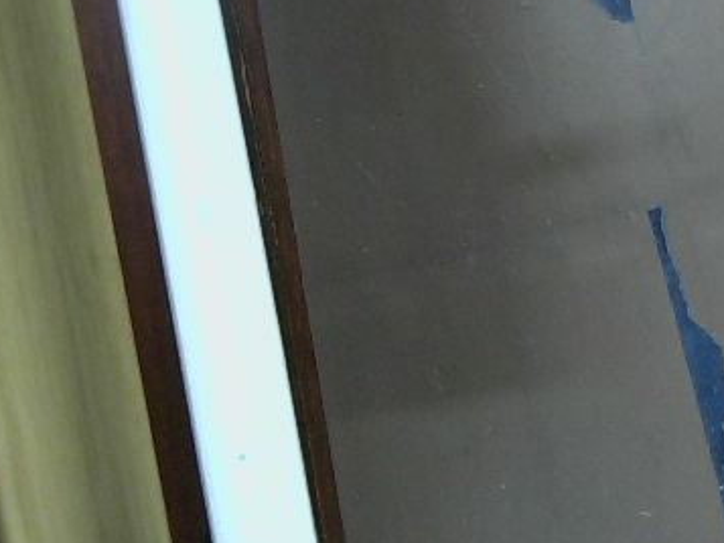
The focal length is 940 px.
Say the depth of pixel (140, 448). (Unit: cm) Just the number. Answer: 16.0
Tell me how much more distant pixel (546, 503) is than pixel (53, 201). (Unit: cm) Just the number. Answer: 12.2
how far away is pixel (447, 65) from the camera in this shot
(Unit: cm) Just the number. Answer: 27.2
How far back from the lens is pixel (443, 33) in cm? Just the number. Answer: 27.2
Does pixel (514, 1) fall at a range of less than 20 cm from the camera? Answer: No
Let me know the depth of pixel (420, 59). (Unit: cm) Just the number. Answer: 27.6
